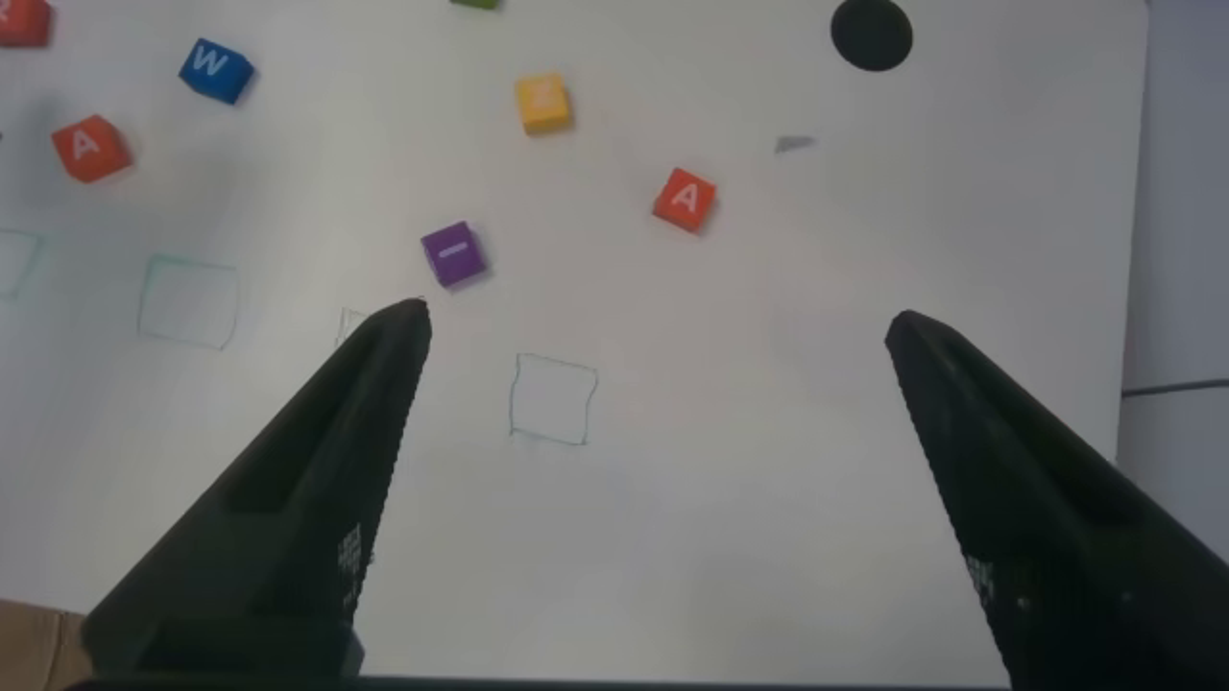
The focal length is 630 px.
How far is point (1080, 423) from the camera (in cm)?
40.1
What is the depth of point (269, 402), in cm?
37.0
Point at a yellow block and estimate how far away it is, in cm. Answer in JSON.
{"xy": [540, 89], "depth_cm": 39.3}
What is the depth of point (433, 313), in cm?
38.4
